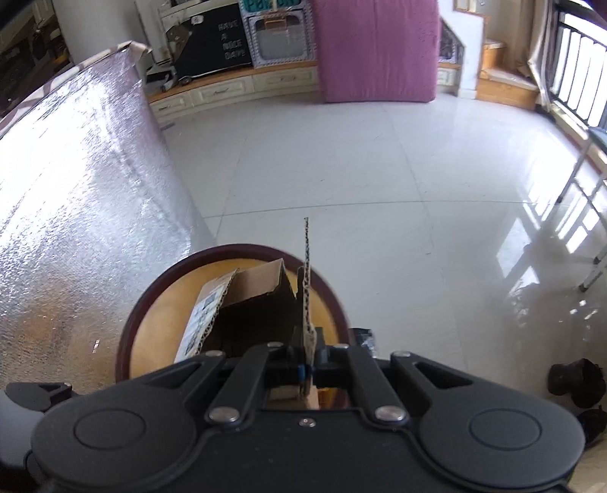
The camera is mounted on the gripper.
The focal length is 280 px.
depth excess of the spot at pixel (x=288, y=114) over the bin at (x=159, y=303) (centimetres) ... 122
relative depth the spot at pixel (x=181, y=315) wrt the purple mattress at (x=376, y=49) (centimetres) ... -89
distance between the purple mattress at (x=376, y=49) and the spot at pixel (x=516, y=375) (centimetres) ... 166
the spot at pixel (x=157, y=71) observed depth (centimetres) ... 164
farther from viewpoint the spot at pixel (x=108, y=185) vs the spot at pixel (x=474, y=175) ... spot at pixel (x=474, y=175)
